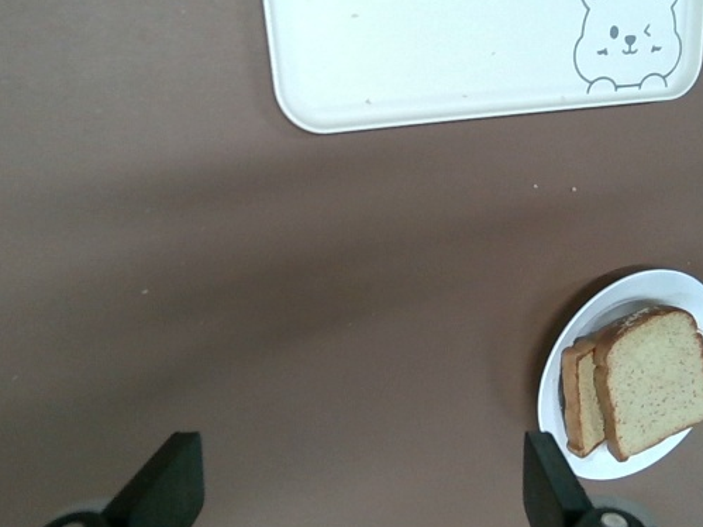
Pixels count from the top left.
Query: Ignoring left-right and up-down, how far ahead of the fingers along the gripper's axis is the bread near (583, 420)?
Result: around 33.6 cm
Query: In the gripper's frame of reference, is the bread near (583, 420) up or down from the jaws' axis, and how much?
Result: 14.0 cm down
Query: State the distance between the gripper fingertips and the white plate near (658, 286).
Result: around 44.0 cm
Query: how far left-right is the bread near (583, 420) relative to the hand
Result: 18.4 cm right
